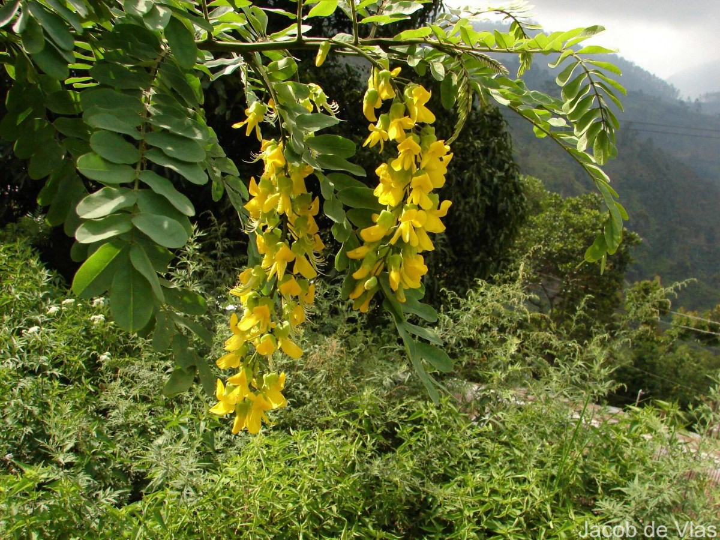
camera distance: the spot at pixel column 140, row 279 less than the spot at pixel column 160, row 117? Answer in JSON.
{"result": true}
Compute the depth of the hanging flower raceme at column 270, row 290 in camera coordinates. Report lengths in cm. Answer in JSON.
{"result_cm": 39}
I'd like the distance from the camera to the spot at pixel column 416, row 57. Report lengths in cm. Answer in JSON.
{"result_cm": 38}
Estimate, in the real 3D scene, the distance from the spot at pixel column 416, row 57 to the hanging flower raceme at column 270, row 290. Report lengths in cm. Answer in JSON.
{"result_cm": 16}
